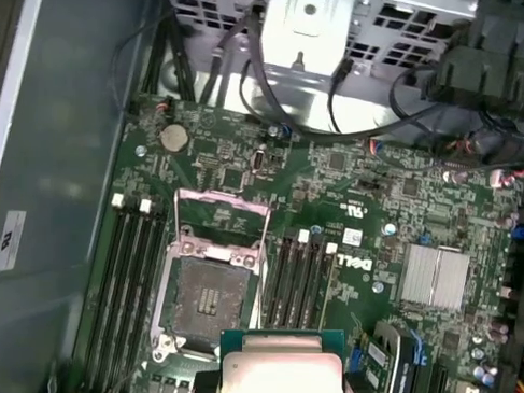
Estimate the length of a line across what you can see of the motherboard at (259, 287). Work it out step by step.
Actual size ≈ 30.8 cm
Endpoints: (95, 254), (506, 337)
Size in pixels = sqrt((506 - 95)^2 + (337 - 254)^2) = 419 px
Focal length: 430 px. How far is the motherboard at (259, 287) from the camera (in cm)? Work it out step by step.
Distance = focal length * actual size / size in pixels = 430 * 30.8 / 419 = 31.6 cm
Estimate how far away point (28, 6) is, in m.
0.173
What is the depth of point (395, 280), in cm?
31.9
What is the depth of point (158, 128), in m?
0.323
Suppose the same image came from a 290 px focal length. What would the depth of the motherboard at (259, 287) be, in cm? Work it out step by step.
Distance = focal length * actual size / size in pixels = 290 * 30.8 / 419 = 21.3 cm
